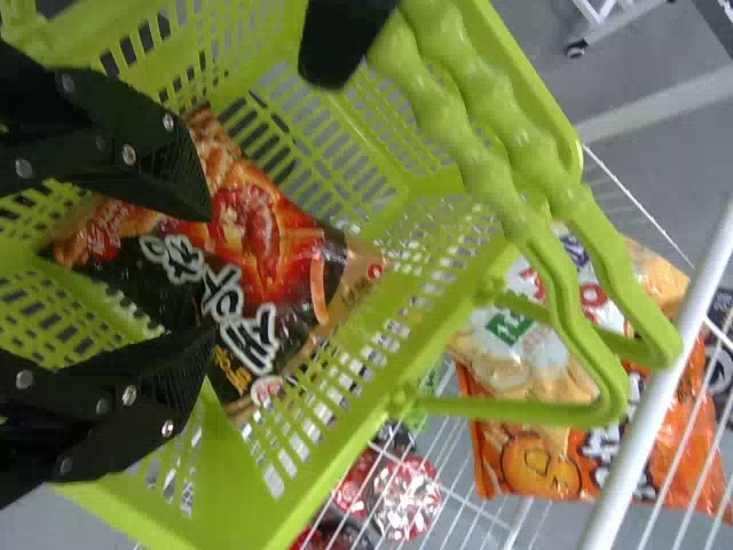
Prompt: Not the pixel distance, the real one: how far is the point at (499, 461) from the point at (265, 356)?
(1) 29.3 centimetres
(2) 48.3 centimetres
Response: (1)

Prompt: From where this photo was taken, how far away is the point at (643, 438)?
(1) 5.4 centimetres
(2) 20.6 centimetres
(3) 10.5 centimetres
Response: (2)

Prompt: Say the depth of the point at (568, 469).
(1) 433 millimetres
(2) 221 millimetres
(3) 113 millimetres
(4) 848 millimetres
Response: (1)

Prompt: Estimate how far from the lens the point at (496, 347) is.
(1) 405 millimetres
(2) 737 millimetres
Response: (1)

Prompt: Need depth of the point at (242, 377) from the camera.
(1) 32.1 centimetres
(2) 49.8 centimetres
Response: (1)

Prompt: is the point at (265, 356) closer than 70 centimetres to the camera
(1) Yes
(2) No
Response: (1)

